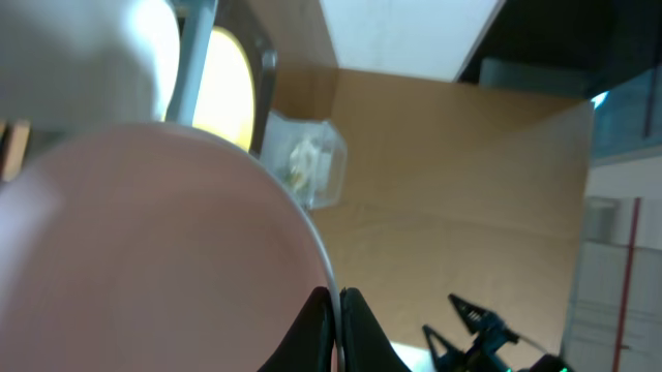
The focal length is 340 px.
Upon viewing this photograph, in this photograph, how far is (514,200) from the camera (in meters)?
1.01

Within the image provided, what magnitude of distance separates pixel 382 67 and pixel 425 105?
0.18 meters

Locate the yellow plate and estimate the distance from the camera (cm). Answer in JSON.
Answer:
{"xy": [230, 88], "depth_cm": 39.1}

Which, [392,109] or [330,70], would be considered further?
[392,109]

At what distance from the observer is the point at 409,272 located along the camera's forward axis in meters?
1.04

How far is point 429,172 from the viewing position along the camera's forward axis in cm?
104.2

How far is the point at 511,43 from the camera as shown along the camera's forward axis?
0.89m

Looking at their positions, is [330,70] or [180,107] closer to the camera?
[180,107]

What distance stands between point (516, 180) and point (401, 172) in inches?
13.56

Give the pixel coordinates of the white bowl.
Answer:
(136, 257)

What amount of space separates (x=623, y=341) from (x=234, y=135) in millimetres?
4000

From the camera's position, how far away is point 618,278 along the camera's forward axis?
3000 millimetres

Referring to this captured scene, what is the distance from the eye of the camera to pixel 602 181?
2336 mm

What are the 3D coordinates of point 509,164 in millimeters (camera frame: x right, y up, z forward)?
(536, 66, 1016)

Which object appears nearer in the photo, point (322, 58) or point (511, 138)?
point (322, 58)

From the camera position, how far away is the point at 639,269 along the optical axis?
113.98 inches

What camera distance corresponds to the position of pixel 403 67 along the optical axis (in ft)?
3.34

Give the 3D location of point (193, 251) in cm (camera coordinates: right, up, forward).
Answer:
(-5.1, -2.4, 12.2)
